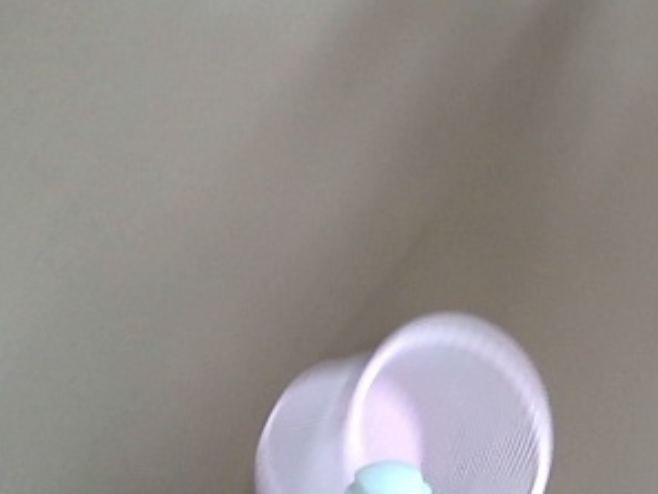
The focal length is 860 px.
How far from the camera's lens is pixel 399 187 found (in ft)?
1.501

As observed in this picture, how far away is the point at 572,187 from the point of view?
1.674 ft

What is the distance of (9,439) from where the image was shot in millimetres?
349

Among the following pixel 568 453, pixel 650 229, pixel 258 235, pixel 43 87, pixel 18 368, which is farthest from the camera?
pixel 650 229

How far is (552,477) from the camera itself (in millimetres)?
449

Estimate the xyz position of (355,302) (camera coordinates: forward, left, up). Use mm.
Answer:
(428, -14, -28)

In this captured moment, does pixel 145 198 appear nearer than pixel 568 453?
Yes

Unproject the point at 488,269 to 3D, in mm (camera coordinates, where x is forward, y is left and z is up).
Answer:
(467, -89, -12)

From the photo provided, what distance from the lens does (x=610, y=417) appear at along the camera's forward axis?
477 mm

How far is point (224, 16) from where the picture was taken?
439mm

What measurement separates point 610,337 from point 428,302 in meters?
0.126

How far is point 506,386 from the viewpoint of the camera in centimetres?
37.1

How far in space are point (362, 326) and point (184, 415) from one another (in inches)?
3.82

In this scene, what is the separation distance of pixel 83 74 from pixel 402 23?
0.180m

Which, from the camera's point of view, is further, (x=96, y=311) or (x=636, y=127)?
(x=636, y=127)

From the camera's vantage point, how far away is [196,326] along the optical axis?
39.1 cm

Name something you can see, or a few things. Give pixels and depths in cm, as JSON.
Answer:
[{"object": "holder", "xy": [457, 424], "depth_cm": 37.8}]

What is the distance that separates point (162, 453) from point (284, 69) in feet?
0.649
